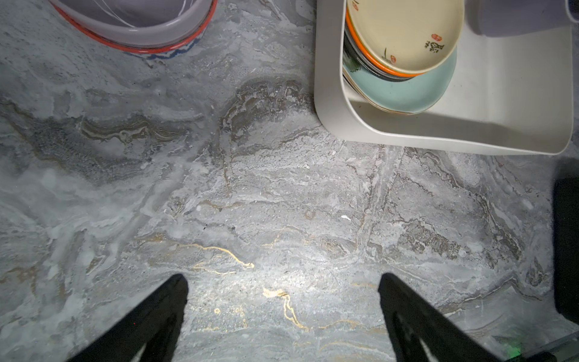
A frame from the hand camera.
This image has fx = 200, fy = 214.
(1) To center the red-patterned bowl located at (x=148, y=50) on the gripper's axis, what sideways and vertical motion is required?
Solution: left by 99 mm / up by 94 mm
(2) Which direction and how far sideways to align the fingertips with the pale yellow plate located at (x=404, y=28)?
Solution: right by 147 mm
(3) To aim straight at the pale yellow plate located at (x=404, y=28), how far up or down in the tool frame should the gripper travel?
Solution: up by 121 mm
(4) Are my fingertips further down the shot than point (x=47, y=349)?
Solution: no
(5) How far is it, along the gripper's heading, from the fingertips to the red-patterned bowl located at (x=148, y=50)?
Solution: 112 mm
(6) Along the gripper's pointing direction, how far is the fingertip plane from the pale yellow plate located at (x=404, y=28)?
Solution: 227 mm
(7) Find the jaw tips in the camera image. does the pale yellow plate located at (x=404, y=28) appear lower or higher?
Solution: higher
